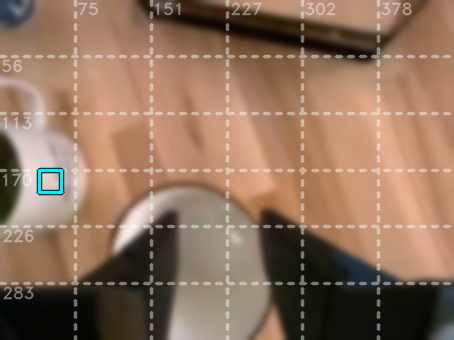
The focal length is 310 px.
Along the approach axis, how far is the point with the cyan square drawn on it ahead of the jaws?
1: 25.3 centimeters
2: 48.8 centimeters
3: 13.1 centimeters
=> 3
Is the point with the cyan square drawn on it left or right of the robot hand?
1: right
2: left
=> 2
